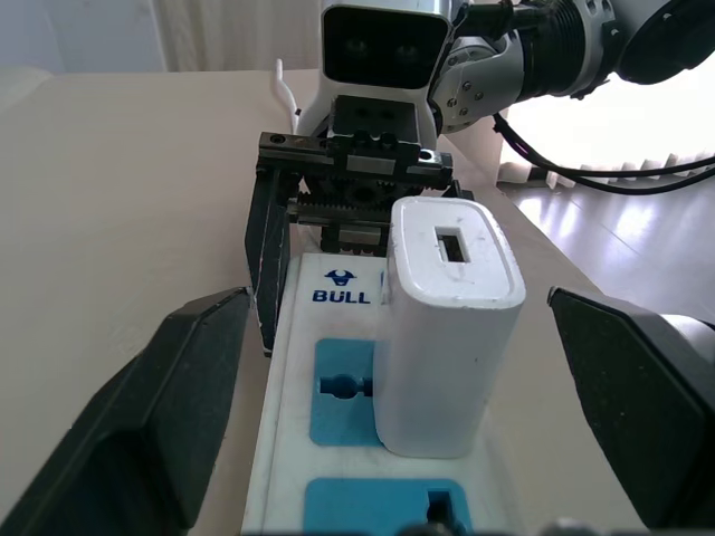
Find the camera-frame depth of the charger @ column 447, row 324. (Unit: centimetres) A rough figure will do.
9 cm.
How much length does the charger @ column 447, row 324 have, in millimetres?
65 mm.
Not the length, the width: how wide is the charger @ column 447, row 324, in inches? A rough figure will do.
1 in.
